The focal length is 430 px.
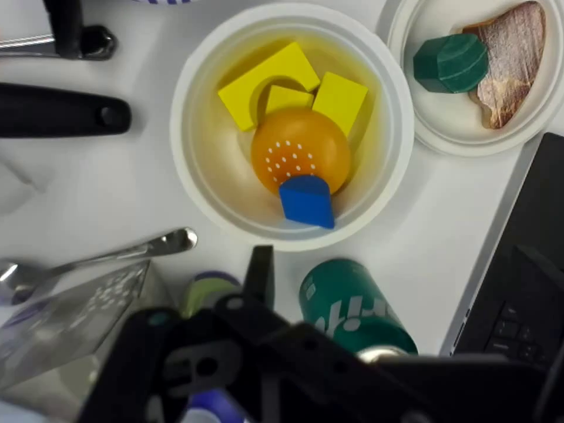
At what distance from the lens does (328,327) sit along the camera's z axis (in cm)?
28.6

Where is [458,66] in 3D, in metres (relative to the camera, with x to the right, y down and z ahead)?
(0.121, -0.100, 0.288)

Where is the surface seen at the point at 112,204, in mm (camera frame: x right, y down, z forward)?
(-127, -5, 334)

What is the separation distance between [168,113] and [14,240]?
0.15 metres

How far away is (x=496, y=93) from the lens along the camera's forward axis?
0.33 meters

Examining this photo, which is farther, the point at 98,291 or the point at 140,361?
the point at 98,291

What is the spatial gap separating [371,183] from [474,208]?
0.12 meters

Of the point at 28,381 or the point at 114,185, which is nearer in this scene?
the point at 28,381

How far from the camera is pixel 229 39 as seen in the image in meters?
0.24

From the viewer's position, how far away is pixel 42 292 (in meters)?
0.34

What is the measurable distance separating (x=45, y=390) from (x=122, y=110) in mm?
175

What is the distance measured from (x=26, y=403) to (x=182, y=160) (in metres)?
0.14

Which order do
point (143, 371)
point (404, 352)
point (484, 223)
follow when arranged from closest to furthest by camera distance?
1. point (143, 371)
2. point (404, 352)
3. point (484, 223)

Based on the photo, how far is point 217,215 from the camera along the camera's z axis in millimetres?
279

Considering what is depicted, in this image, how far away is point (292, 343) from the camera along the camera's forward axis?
0.09m

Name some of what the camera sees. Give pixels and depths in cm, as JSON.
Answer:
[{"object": "white plate", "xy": [428, 120], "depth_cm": 33.2}, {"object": "white bowl", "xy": [201, 146], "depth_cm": 28.0}, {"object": "dark green block", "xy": [450, 63], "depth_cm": 28.8}, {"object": "blue block", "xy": [308, 202], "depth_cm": 28.1}, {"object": "spoon", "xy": [76, 264], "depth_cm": 34.1}]

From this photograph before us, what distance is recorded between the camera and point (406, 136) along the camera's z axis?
280 mm

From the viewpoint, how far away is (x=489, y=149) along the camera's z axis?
33.7 centimetres
